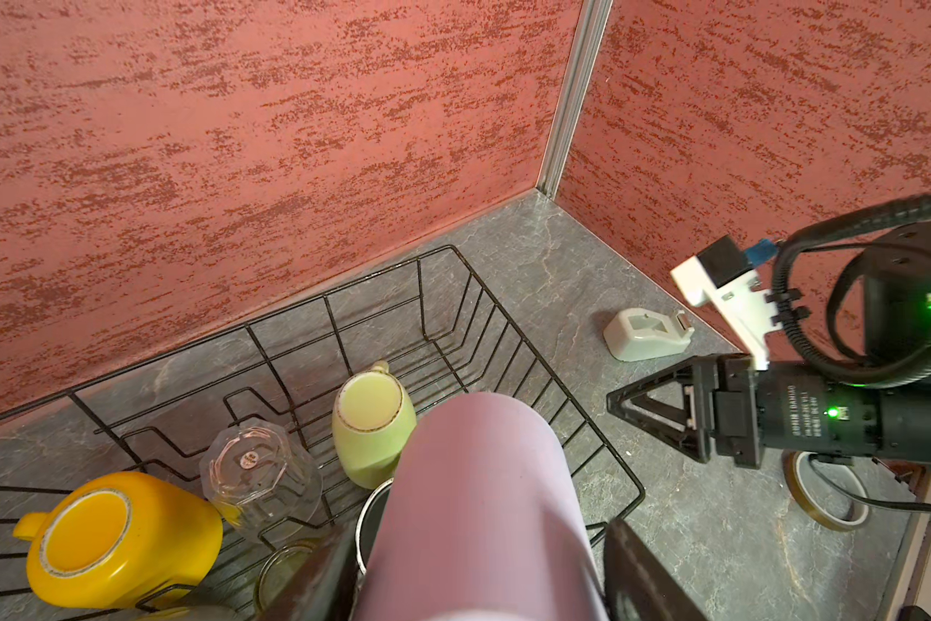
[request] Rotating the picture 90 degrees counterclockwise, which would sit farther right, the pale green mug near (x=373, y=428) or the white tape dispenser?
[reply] The pale green mug
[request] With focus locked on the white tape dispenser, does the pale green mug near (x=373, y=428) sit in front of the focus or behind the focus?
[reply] In front of the focus
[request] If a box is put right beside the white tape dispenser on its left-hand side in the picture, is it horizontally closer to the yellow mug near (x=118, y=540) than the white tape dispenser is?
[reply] Yes
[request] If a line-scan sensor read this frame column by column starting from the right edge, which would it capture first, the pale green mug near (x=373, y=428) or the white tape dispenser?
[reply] The white tape dispenser
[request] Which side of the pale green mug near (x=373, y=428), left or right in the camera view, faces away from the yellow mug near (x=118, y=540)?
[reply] Right
